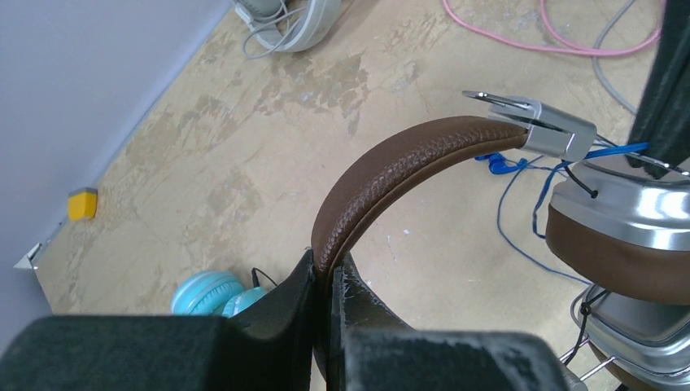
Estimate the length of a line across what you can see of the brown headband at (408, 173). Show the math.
Actual size ≈ 7.3 cm
Edges: (311, 240), (487, 119)
Size in the image = √((487 − 311)² + (240 − 119)²) = 214 px
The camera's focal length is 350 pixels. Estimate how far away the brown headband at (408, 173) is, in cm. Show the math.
Depth = focal length × actual size ÷ size in the image = 350 × 7.3 ÷ 214 = 11.9 cm
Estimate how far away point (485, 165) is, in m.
0.38
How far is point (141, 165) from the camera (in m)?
0.57
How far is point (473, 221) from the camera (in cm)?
37.2
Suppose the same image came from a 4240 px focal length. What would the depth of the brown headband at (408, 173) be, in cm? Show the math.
Depth = focal length × actual size ÷ size in the image = 4240 × 7.3 ÷ 214 = 144.6 cm
